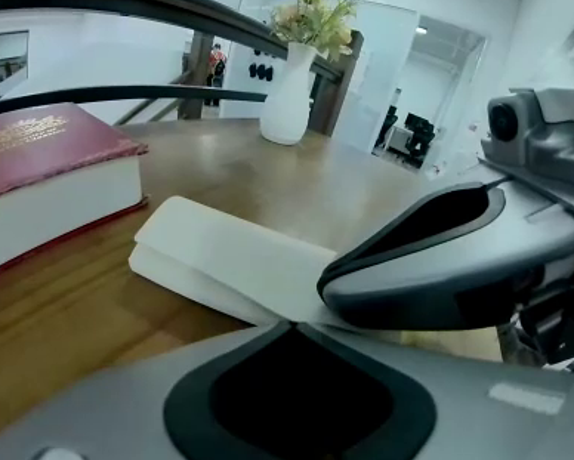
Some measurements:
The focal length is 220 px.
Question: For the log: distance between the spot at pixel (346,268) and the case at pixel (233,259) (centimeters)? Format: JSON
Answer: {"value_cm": 7.2}

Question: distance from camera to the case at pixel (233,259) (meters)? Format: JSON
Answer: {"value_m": 0.136}

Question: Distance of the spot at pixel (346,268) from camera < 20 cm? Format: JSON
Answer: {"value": true}

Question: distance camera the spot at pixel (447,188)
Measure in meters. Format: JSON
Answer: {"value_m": 0.092}

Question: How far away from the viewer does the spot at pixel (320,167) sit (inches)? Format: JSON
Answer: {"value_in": 14.8}

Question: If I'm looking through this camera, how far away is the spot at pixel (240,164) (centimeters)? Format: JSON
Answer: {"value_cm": 30.1}

